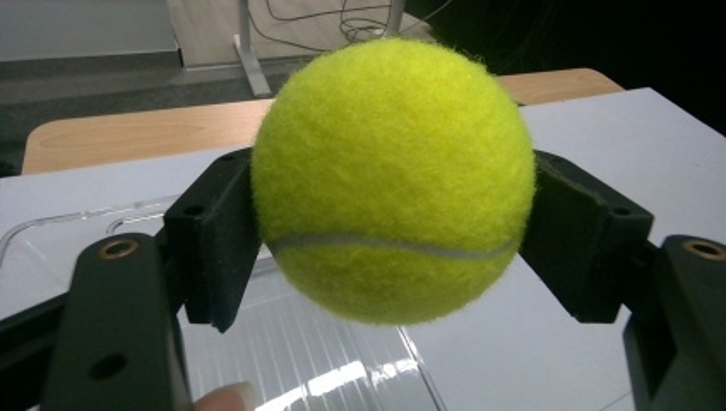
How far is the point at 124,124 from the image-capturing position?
0.368m

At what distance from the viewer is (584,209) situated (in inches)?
3.20

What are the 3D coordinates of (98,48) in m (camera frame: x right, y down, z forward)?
(-1.023, -0.608, 1.431)

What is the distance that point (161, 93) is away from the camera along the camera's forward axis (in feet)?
4.705

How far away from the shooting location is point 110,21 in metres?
1.393

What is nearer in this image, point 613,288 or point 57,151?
point 613,288

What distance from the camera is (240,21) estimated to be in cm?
157.7

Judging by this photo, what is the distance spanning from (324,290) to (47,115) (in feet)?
5.297

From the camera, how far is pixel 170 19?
1471 mm

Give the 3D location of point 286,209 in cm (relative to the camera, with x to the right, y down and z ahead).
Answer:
(-1.7, 0.1, 8.3)

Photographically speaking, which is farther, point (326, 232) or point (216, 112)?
point (216, 112)

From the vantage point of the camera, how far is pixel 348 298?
8.4cm

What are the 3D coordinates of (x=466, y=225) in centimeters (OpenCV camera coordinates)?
(2.2, 0.4, 7.6)

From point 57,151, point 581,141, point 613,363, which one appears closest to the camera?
point 613,363

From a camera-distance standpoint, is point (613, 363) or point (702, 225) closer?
point (613, 363)

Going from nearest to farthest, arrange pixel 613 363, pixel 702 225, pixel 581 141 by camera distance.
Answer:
pixel 613 363, pixel 702 225, pixel 581 141

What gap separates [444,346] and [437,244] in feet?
0.610

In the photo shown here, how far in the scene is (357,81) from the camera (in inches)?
2.98

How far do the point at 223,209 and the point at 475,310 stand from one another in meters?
0.223

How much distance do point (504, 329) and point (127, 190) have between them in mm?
301

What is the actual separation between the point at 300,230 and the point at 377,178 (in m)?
0.021

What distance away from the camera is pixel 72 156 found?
332 mm

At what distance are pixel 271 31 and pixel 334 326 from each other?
198.4 cm
